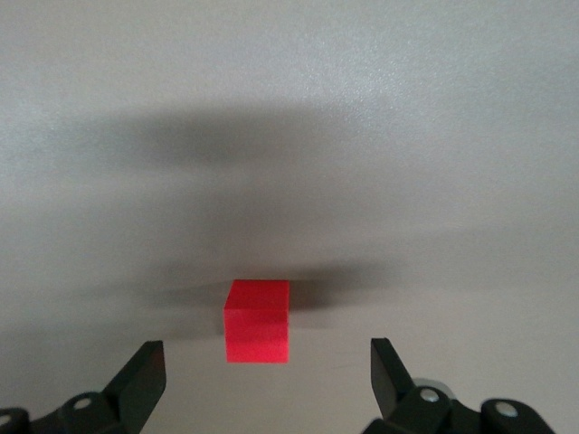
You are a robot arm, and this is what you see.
Of pixel (423, 287) and pixel (223, 118), the one in front from the camera's view is pixel (223, 118).
Pixel (509, 412) and pixel (258, 42) are eighteen centimetres apart.
Comparing pixel (509, 412) with pixel (536, 154), the nearer to the camera is pixel (509, 412).
The z-distance from the camera to pixel (258, 42) is eighteen centimetres.
Compared with pixel (450, 93), pixel (332, 347) is farther from the lens by five centimetres.
